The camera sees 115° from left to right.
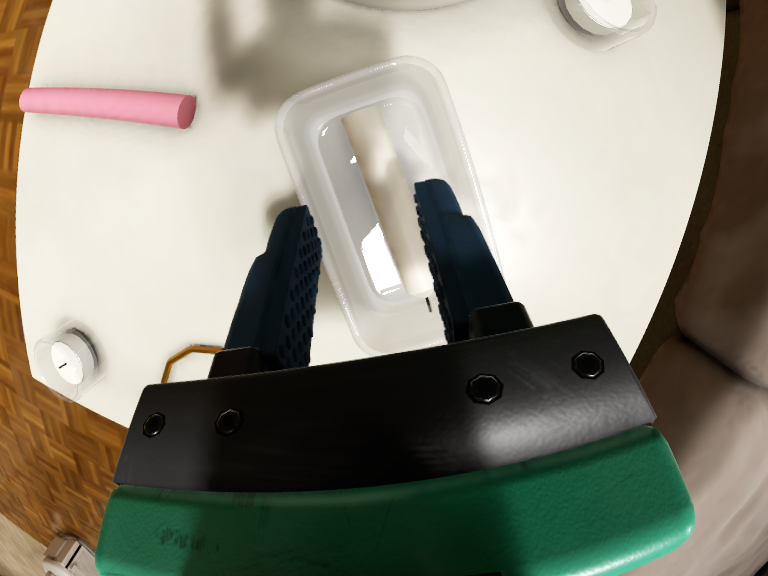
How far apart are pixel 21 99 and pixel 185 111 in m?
0.151

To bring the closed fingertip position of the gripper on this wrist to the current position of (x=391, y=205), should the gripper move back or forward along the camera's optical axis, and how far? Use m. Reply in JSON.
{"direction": "forward", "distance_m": 0.059}

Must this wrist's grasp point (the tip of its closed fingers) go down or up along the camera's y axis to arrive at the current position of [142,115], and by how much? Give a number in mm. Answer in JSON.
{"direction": "up", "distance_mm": 73}

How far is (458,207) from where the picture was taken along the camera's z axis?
0.318 feet

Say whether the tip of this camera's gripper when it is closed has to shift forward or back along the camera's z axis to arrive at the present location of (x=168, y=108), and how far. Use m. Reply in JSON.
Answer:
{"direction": "forward", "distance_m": 0.046}

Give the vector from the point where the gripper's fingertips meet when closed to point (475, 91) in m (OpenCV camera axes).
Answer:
(0.054, -0.081, 0.061)

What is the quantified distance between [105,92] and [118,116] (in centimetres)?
2.0

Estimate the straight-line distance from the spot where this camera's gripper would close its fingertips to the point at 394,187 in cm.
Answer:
6.2

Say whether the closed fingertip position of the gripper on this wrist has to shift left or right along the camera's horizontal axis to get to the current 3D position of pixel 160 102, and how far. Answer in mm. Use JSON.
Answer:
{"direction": "left", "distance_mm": 115}

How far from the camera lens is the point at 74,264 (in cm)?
21.3

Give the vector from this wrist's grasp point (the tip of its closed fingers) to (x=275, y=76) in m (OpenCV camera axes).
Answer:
(-0.053, -0.091, 0.059)

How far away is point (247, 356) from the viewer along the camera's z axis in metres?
0.067

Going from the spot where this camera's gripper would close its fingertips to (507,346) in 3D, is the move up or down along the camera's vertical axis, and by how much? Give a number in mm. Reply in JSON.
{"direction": "down", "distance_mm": 30}

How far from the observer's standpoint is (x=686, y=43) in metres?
0.158

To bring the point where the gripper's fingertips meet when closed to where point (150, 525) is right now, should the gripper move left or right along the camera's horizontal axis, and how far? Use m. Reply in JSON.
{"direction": "left", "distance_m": 0.024}

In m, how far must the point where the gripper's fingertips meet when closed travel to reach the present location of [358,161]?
0.069

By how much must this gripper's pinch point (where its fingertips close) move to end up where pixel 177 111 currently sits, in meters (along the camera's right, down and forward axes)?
(-0.103, -0.070, 0.047)

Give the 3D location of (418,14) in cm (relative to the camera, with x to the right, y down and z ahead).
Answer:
(1.8, -14.5, 16.6)

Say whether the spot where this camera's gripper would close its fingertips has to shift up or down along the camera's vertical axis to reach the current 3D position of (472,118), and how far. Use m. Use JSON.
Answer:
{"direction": "up", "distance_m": 0.067}
